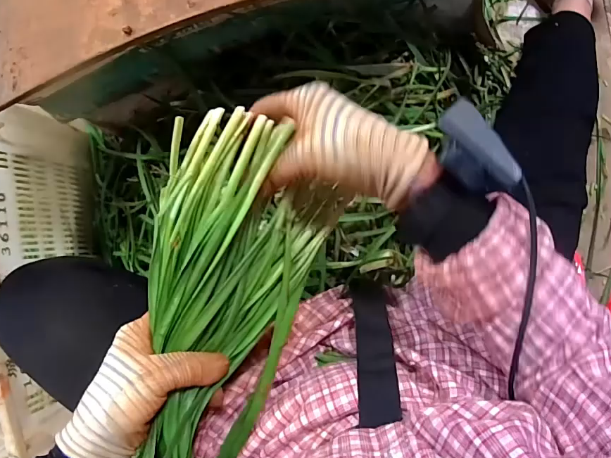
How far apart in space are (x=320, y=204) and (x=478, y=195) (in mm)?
134

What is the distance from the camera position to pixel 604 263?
0.623 meters

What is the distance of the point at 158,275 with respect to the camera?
0.985ft

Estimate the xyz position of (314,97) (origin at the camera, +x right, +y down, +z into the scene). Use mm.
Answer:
(8, -98, 310)

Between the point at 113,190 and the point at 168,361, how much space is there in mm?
497

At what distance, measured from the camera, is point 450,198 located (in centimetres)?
28.6

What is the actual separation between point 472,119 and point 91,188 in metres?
0.699

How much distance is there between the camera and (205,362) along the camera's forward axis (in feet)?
0.996

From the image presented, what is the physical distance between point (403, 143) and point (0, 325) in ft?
1.397

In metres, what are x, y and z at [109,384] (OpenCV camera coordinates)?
(-0.138, 0.108, 0.267)

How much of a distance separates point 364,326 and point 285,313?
0.274 feet

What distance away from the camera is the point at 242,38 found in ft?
1.711

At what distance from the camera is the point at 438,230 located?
30.0 centimetres

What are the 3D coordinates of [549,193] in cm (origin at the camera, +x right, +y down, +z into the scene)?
(29.5, -5.0, 46.4)

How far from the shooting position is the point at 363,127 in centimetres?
29.1

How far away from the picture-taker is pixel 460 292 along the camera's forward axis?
0.285m

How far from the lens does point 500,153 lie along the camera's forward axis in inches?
10.31

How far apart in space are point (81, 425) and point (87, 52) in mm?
342
